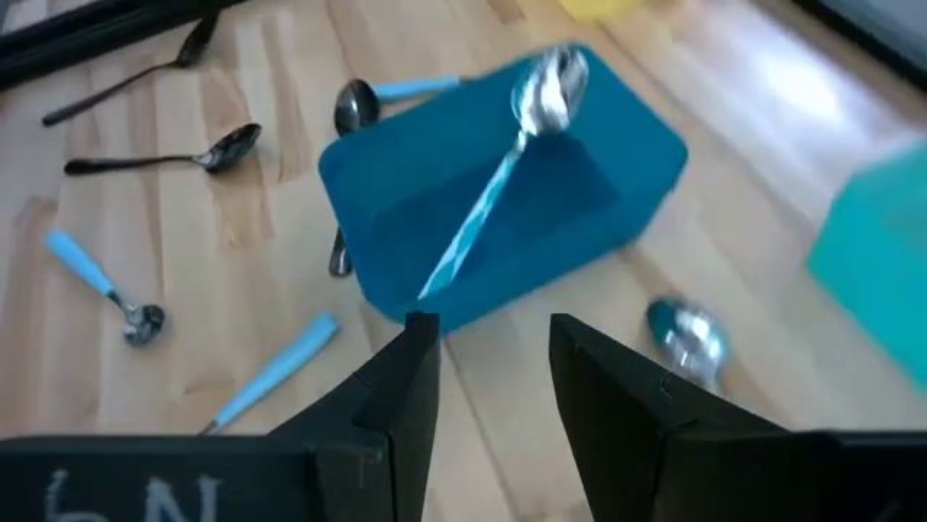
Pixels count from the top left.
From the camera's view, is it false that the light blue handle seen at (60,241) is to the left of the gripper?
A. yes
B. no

B.

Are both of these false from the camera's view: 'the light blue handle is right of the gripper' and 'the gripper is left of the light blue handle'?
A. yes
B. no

A.

